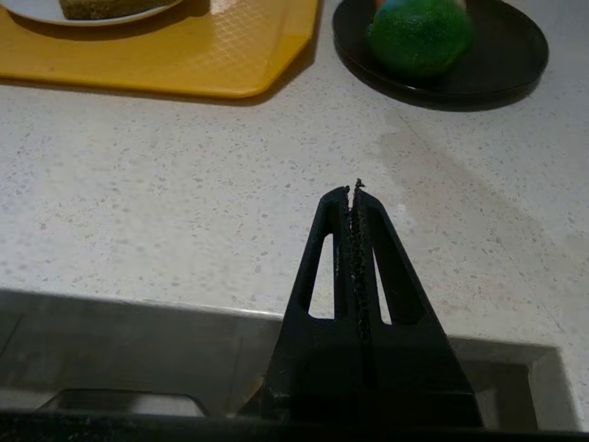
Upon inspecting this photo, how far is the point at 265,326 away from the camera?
227 millimetres

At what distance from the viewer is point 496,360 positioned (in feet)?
0.75

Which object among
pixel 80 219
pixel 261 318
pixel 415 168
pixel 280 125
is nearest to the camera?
pixel 261 318

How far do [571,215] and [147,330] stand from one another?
29.2 centimetres

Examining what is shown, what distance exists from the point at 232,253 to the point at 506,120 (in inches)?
9.81

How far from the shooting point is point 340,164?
11.28 inches

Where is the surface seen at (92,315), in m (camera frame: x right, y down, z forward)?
(-0.119, 0.056, 0.237)

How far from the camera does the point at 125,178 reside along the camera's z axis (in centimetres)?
27.6

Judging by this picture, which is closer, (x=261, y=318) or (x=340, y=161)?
(x=261, y=318)

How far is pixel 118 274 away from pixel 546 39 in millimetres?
451

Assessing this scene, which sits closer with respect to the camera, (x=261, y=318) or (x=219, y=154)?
(x=261, y=318)

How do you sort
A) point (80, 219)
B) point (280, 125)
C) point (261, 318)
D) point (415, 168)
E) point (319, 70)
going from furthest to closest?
1. point (319, 70)
2. point (280, 125)
3. point (415, 168)
4. point (80, 219)
5. point (261, 318)

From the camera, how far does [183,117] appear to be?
0.31m

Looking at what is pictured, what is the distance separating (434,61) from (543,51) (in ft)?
0.42

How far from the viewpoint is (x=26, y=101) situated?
0.32m

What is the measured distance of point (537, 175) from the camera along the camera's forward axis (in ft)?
0.93

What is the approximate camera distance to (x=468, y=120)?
12.47 inches

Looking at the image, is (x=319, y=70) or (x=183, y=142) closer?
(x=183, y=142)

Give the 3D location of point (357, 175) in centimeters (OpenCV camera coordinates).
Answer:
(4.6, -3.2, 28.1)

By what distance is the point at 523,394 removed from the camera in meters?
0.23

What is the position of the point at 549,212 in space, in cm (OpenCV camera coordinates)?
(17.8, -0.6, 26.4)

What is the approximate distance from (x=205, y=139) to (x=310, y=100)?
93 mm

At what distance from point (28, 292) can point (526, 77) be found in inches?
15.85
